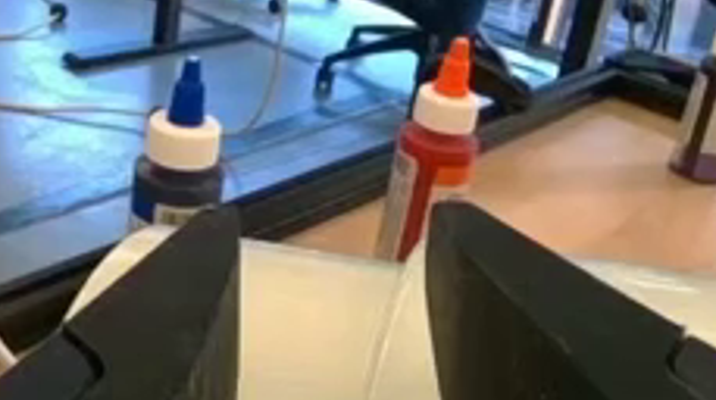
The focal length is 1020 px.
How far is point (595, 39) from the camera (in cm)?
226.8
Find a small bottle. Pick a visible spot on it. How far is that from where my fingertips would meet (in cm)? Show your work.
Where the fingertips would meet: pixel (315, 253), depth ≈ 11.0 cm
Small bottle: pixel (439, 132), depth ≈ 43.2 cm
Forward = object depth − fingertip depth = 43.2 − 11.0 = 32.2 cm
Right of the fingertips ≈ 8.2 cm
Down from the fingertips ≈ 0.5 cm
Total distance = √(forward² + right² + down²) = √(32.2² + 8.2² + 0.5²) = 33.2 cm
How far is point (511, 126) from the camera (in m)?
0.67
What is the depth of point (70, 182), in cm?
245.9
